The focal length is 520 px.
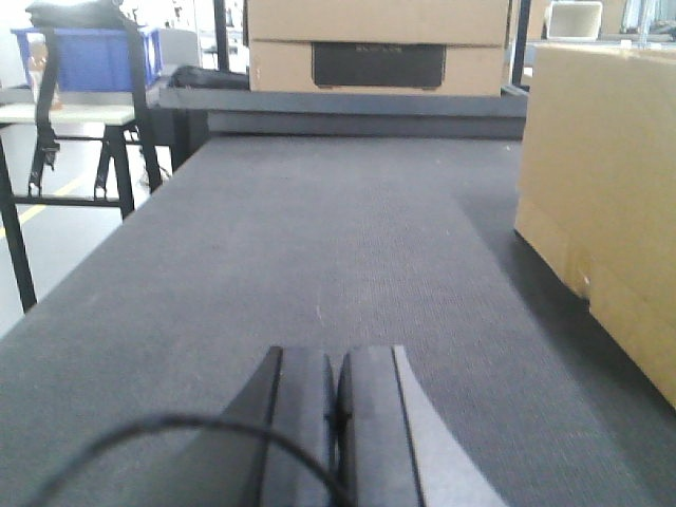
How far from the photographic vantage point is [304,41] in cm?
94.8

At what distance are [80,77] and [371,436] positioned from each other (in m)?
1.570

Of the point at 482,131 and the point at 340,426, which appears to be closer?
the point at 340,426

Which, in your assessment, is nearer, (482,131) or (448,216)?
(448,216)

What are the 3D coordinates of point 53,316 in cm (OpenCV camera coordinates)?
(-22.2, 7.1, 43.0)

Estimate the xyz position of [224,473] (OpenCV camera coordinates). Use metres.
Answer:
(-0.013, 0.033, 0.071)

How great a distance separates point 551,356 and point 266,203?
1.335 feet

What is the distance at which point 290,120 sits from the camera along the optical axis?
39.52 inches

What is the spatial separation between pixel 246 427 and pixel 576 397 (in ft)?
1.054

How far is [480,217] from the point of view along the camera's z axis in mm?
635

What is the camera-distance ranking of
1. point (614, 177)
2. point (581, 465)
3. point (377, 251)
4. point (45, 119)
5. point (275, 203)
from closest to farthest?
point (581, 465), point (614, 177), point (377, 251), point (275, 203), point (45, 119)

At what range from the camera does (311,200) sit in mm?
694

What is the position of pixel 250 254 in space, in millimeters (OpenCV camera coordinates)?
(-76, 25, 540)

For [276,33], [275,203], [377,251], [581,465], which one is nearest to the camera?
[581,465]

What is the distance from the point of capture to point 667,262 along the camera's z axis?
1.047ft

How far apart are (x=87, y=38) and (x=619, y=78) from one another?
1385mm

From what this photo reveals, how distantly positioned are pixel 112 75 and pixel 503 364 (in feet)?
4.532

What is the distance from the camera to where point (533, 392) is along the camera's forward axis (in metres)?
0.344

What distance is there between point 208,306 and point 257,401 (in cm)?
36.7

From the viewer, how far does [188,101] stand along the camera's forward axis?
3.182 ft

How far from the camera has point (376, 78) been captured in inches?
38.58

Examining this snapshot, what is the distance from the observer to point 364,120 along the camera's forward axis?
100.5cm
